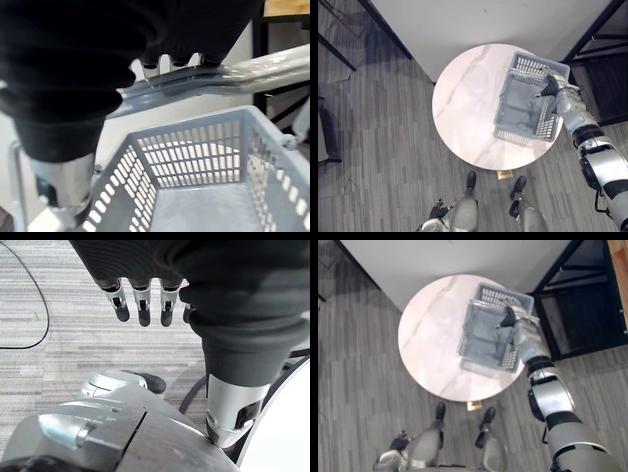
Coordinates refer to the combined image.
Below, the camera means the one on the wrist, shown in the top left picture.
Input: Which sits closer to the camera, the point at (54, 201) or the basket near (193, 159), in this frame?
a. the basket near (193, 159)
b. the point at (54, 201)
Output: b
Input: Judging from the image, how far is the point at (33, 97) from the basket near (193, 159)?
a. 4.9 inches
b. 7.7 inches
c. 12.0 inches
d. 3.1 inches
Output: c
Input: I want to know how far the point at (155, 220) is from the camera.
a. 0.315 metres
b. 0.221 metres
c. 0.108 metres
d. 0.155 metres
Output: a
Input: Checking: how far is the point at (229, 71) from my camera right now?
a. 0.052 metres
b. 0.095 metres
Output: b
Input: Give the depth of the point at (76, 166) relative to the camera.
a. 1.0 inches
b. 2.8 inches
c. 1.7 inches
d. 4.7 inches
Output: b
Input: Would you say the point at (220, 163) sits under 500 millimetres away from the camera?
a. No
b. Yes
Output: b
